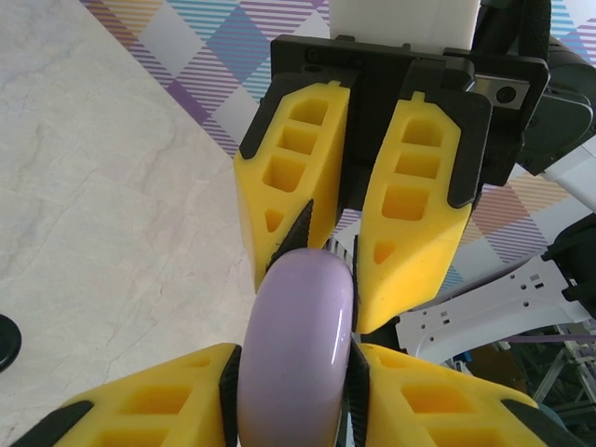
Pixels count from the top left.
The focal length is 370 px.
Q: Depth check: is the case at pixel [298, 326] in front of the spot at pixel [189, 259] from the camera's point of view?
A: Yes
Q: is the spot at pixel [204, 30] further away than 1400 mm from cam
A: No
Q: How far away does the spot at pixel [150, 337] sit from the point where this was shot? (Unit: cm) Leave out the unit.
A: 37.4
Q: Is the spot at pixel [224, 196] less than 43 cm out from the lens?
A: No
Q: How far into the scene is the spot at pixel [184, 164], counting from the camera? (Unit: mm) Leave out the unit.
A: 547
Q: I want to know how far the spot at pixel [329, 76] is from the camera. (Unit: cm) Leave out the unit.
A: 11.8
